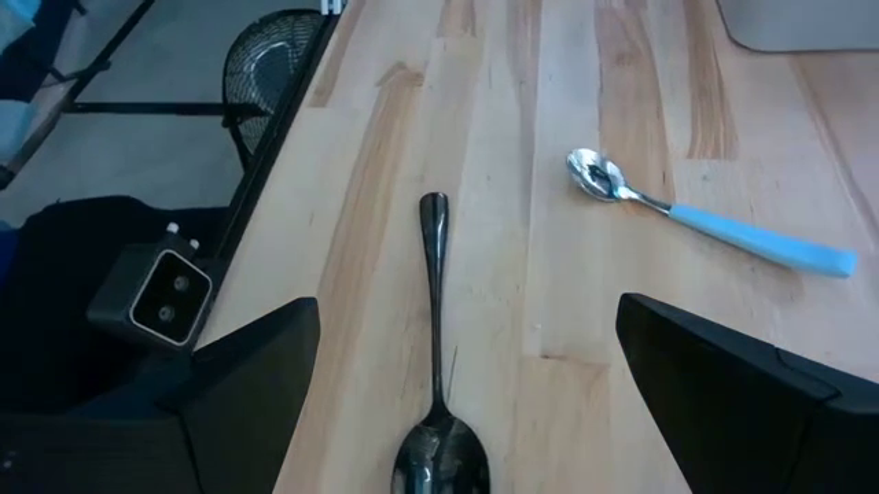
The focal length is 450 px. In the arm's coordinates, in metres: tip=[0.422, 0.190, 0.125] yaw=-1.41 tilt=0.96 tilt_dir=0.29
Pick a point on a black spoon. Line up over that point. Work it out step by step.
Black spoon: pixel (441, 465)
Going straight down, the gripper lands at: (509, 429)
Error right in the picture ~ -0.029 m
Error up in the picture ~ -0.018 m
Picture right, in the arm's axes = (cos(yaw), sin(yaw)) = (cos(-1.41), sin(-1.41)) = (0.160, -0.987)
Picture up, in the arm's axes = (-sin(yaw), cos(yaw)) = (0.987, 0.160)
Move = error right * picture right + error up * picture up = -0.029 * (0.160, -0.987) + (-0.018) * (0.987, 0.160) = (-0.022, 0.026) m
New position = tip + move = (0.422, 0.190) + (-0.022, 0.026) = (0.400, 0.216) m
Distance to move = sqrt((-0.022)**2 + 0.026**2) = 0.034 m
Lined up before moving (within 0.02 m)? 0.034 >= 0.02, so no
